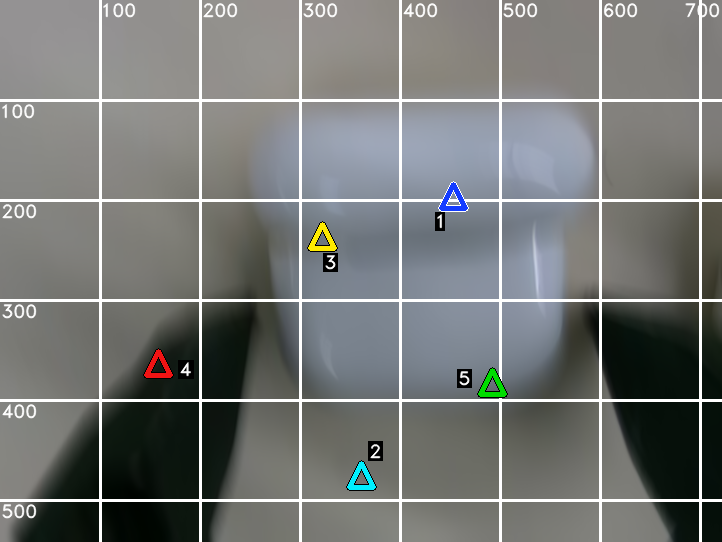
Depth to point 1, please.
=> Its depth is about 2.8 inches.
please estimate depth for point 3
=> Somewhere near 3.0 inches.
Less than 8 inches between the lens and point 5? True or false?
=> True.
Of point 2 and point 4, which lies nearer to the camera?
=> Going with point 4.
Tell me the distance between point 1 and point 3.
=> I'd say 0.8 inches.
